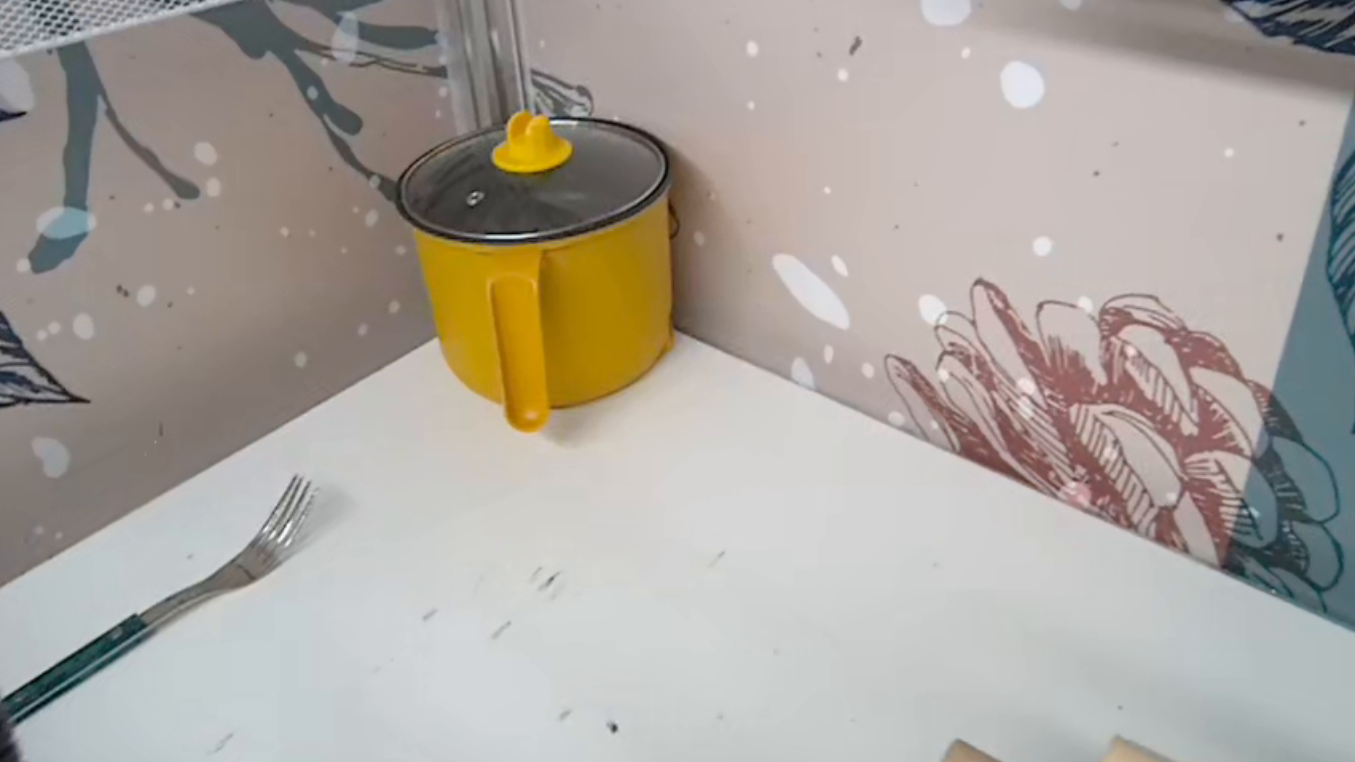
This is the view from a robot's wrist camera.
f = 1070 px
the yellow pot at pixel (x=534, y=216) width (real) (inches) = 5.9
